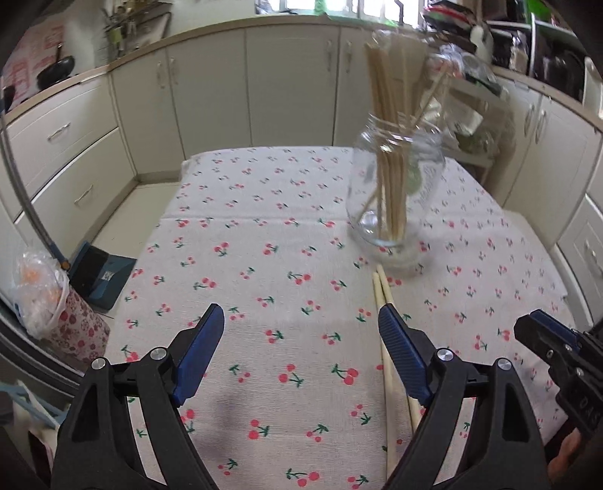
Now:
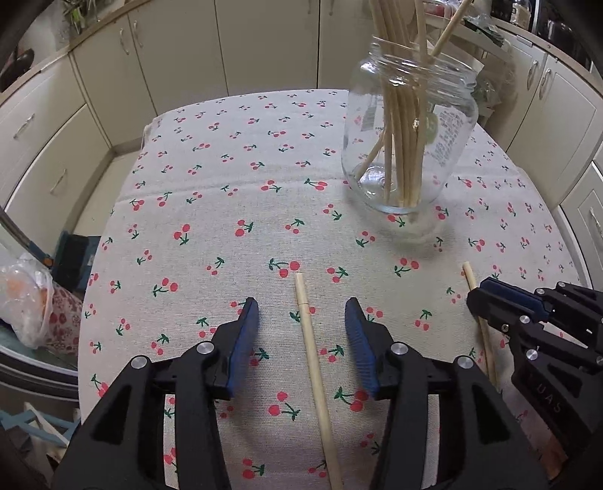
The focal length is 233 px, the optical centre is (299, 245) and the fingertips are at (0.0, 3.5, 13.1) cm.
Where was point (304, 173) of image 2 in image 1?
[317, 215]
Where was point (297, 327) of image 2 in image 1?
[306, 318]
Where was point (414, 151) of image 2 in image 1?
[399, 199]
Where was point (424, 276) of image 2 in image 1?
[406, 290]
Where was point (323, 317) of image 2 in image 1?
[325, 313]
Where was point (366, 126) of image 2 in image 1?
[367, 179]
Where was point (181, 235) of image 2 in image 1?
[220, 249]
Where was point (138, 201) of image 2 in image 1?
[183, 221]
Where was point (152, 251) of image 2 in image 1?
[195, 258]
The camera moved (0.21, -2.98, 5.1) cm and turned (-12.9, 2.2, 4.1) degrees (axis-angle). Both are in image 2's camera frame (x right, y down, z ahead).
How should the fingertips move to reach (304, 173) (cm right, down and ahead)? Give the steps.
Same point in image 1: (317, 215)
Lens distortion: too large to triangulate
Depth ≈ 18.7 cm
Right of the camera = (x − centre x) × depth / focal length = (304 − 299) × 18.7 / 233 = 0.4 cm
Down from the camera = (y − centre y) × depth / focal length = (173 − 245) × 18.7 / 233 = -5.8 cm
From the fingertips = (right, down, depth) − fingertips = (0.4, -5.8, 18.7) − (0.0, 3.5, 13.1) = (0.4, -9.3, 5.6) cm
Would closing now pinch that exact spot? no
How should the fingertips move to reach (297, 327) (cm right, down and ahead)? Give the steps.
Same point in image 1: (306, 318)
Lens distortion: small
Without the rotation = (306, 318) rotated by (12.9, -2.2, -4.1) degrees = (300, 263)
Shift in y = 263 − 327 = -64 px
Pixels from centre = 263 − 245 = 18 px
Depth = (focal length × move down − pixels from centre × move ahead) / shift = (233 × (-2.98) − 18 × 5.1) / (-64) = (-694.34 − 91.8) / (-64) = -786.14 / (-64) = 12.3 cm
Right of the camera ≈ -0.1 cm
Down from the camera ≈ 4.6 cm
From the fingertips = (right, down, depth) − fingertips = (-0.1, 4.6, 12.3) − (0.0, 3.5, 13.1) = (-0.1, 1.1, -0.8) cm
Would closing now pinch that exact spot? yes
